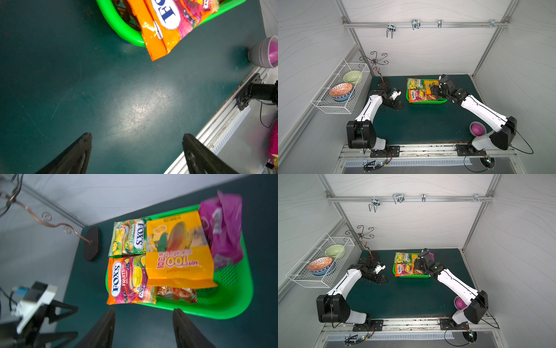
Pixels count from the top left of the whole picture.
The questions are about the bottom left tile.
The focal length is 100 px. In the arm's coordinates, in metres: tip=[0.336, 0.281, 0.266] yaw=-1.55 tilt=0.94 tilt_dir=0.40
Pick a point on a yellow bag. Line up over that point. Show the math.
Yellow bag: pixel (178, 252)
Where the gripper would land: (178, 306)
Error right in the picture ~ 0.034 m
Error up in the picture ~ 0.101 m
Picture right, in the arm's axes = (cos(yaw), sin(yaw)) = (cos(-1.55), sin(-1.55)) = (0.021, -1.000)
Picture up, in the arm's axes = (-sin(yaw), cos(yaw)) = (1.000, 0.021)
Move = error right * picture right + error up * picture up = 0.034 * (0.021, -1.000) + 0.101 * (1.000, 0.021) = (0.102, -0.032) m
Target = tip + move = (0.336, 0.281) + (0.102, -0.032) = (0.438, 0.249) m
Length of the move = sqrt(0.102**2 + (-0.032)**2) = 0.107 m
Lined up to begin with (within 0.02 m)? 0.107 >= 0.02, so no
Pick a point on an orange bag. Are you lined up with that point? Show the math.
Orange bag: pixel (129, 280)
Where the gripper would land: (178, 306)
Error right in the picture ~ -0.109 m
Error up in the picture ~ 0.061 m
Picture right, in the arm's axes = (cos(yaw), sin(yaw)) = (cos(-1.55), sin(-1.55)) = (0.021, -1.000)
Picture up, in the arm's axes = (-sin(yaw), cos(yaw)) = (1.000, 0.021)
Move = error right * picture right + error up * picture up = -0.109 * (0.021, -1.000) + 0.061 * (1.000, 0.021) = (0.059, 0.110) m
Target = tip + move = (0.336, 0.281) + (0.059, 0.110) = (0.395, 0.391) m
Length of the move = sqrt(0.059**2 + 0.110**2) = 0.125 m
Lined up (within 0.02 m)? 0.125 >= 0.02, so no
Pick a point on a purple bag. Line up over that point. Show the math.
Purple bag: pixel (223, 229)
Where the gripper would land: (178, 306)
Error right in the picture ~ 0.118 m
Error up in the picture ~ 0.132 m
Picture right, in the arm's axes = (cos(yaw), sin(yaw)) = (cos(-1.55), sin(-1.55)) = (0.021, -1.000)
Picture up, in the arm's axes = (-sin(yaw), cos(yaw)) = (1.000, 0.021)
Move = error right * picture right + error up * picture up = 0.118 * (0.021, -1.000) + 0.132 * (1.000, 0.021) = (0.134, -0.115) m
Target = tip + move = (0.336, 0.281) + (0.134, -0.115) = (0.470, 0.166) m
Length of the move = sqrt(0.134**2 + (-0.115)**2) = 0.177 m
Lined up to begin with (within 0.02 m)? 0.177 >= 0.02, so no
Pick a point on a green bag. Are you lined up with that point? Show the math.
Green bag: pixel (129, 237)
Where the gripper would land: (178, 306)
Error right in the picture ~ -0.105 m
Error up in the picture ~ 0.186 m
Picture right, in the arm's axes = (cos(yaw), sin(yaw)) = (cos(-1.55), sin(-1.55)) = (0.021, -1.000)
Picture up, in the arm's axes = (-sin(yaw), cos(yaw)) = (1.000, 0.021)
Move = error right * picture right + error up * picture up = -0.105 * (0.021, -1.000) + 0.186 * (1.000, 0.021) = (0.184, 0.109) m
Target = tip + move = (0.336, 0.281) + (0.184, 0.109) = (0.520, 0.390) m
Length of the move = sqrt(0.184**2 + 0.109**2) = 0.214 m
Lined up (within 0.02 m)? 0.214 >= 0.02, so no
